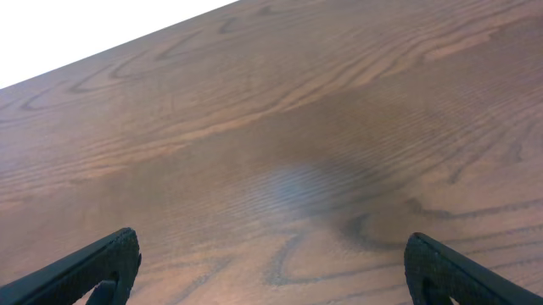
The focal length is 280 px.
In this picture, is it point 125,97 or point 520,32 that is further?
point 125,97

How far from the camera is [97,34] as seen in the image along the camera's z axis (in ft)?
1.97

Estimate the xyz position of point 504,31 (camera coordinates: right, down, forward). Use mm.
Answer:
(341, -174, 395)

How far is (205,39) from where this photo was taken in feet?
1.81

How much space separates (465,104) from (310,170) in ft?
0.71

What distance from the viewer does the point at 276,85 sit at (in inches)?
17.30

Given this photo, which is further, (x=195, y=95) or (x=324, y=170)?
(x=195, y=95)

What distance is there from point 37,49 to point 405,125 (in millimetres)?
749

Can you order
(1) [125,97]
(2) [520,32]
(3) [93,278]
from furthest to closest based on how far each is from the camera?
(1) [125,97]
(2) [520,32]
(3) [93,278]

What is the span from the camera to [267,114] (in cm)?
41.1

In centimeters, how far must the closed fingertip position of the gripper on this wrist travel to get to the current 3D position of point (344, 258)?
22.1

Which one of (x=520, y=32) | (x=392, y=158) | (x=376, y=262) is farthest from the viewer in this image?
(x=520, y=32)

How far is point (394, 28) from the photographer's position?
0.45 meters

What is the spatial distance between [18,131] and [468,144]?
2.461ft

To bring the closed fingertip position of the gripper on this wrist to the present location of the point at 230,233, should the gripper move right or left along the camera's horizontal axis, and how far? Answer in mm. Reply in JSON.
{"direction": "left", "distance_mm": 46}

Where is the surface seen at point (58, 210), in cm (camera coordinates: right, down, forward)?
(-31.3, 8.8, 40.4)

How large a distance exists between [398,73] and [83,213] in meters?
0.50

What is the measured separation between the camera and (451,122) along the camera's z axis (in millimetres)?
339

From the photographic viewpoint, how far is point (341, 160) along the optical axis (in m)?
0.34

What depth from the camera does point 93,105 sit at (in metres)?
0.52

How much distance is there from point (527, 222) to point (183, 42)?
597 mm

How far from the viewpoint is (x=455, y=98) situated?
0.36m

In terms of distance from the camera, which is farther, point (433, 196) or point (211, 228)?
point (211, 228)

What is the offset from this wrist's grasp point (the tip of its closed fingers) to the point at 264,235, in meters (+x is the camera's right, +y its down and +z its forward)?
(-0.005, 0.063, 0.223)

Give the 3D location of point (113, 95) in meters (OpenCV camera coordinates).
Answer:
(-0.297, -0.107, 0.522)

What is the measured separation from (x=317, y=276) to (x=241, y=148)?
0.19 m

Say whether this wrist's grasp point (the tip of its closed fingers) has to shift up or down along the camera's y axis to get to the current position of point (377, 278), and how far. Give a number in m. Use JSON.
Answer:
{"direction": "down", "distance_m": 0.091}
